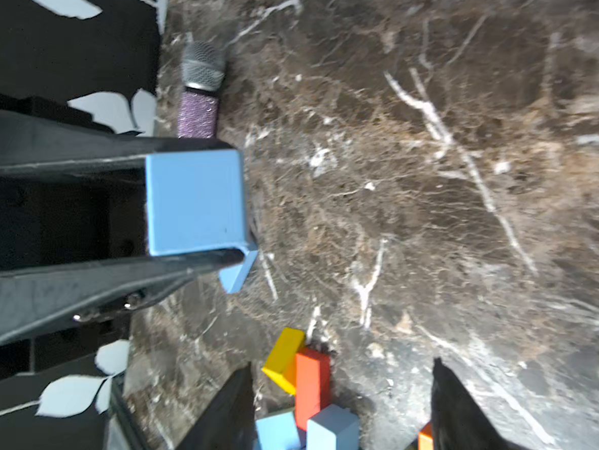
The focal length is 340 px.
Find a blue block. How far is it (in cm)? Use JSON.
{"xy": [332, 425], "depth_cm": 26.6}
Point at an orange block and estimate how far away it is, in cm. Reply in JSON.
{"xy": [311, 362], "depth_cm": 29.5}
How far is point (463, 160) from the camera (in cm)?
23.0
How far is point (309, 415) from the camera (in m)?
0.295
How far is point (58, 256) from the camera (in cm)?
13.6
